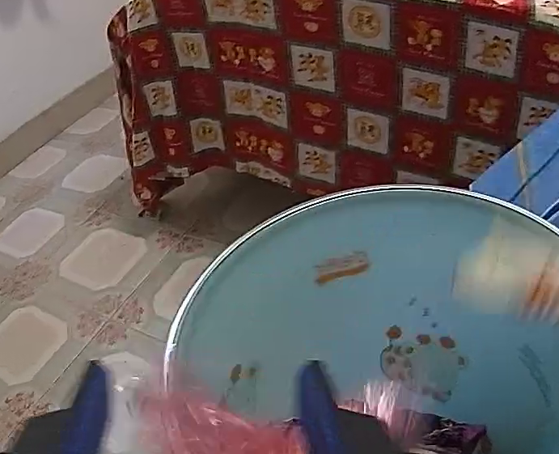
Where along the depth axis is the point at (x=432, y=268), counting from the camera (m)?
0.310 meters
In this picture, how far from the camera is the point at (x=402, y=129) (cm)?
81.3 centimeters
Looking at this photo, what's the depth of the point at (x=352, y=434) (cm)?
9.0 centimeters
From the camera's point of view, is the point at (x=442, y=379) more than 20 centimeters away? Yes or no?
yes
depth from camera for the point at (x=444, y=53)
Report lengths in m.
0.695 meters
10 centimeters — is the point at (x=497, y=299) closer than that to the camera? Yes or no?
no
